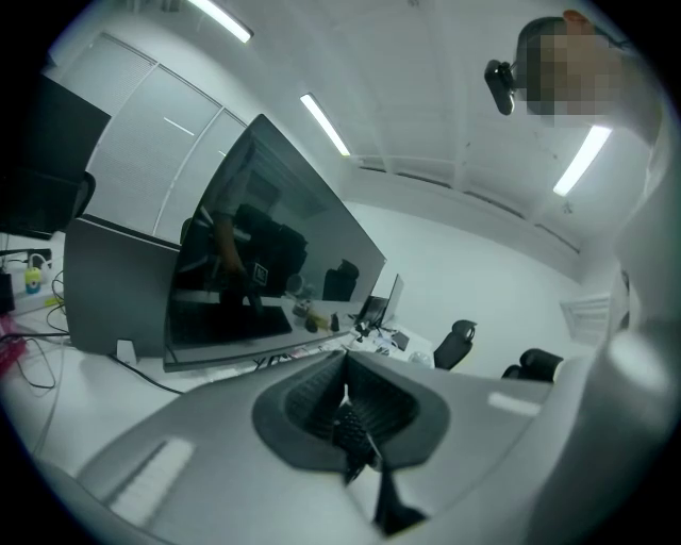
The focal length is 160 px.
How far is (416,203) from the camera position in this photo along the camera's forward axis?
2869 mm

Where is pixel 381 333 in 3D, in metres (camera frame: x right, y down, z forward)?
(0.290, 0.486, 1.175)

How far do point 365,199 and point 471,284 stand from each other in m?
2.678

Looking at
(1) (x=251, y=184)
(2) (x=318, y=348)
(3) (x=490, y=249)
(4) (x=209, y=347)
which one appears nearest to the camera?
(1) (x=251, y=184)

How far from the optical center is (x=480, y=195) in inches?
93.31

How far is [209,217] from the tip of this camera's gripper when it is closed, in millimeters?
197

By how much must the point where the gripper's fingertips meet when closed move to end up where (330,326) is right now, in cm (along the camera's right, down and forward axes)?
(-5.3, 12.9, 40.1)

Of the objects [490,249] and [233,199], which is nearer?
[233,199]

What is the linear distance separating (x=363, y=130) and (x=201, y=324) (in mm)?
3598

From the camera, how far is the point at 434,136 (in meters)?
1.905

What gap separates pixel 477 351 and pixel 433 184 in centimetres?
318.2

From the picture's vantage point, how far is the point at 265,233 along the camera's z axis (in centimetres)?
21.0

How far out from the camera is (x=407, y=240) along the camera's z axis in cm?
277.7

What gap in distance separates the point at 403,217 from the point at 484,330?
7.934ft

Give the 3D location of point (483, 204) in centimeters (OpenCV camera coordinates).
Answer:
(262.4, -124.5, 232.0)

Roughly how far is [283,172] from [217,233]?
0.378ft

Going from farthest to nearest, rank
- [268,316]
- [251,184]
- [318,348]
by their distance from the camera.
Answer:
[318,348]
[268,316]
[251,184]

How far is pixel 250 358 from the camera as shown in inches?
10.96

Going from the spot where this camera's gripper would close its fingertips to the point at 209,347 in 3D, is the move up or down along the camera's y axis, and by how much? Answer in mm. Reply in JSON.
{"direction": "down", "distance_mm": 68}

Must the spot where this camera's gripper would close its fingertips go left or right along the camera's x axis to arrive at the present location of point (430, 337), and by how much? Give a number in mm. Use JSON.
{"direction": "right", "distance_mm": 1362}

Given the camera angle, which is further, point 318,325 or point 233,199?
point 318,325

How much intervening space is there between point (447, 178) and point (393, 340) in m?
3.369

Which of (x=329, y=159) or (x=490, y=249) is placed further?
(x=329, y=159)

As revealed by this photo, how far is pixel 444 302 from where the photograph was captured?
229.3cm

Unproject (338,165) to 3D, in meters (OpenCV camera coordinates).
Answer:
(-0.117, -2.469, 3.350)

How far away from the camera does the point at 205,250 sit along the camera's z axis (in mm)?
154

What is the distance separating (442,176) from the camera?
2711 millimetres
